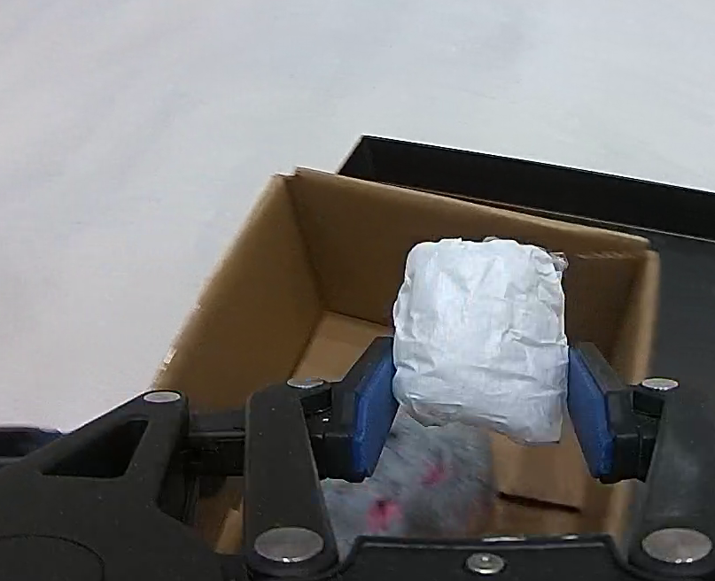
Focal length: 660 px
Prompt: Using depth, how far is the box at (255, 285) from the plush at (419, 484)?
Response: 10.2 cm

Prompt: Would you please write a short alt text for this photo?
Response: A robotic gripper holds a crinkled white package above an open cardboard box with a fuzzy grey item inside.

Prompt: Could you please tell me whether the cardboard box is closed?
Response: No, the cardboard box is open at the top.

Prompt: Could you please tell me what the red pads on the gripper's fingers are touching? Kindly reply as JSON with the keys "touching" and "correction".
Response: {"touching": "a wrinkled white package", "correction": "The pads on the gripper's fingers are blue, not red."}

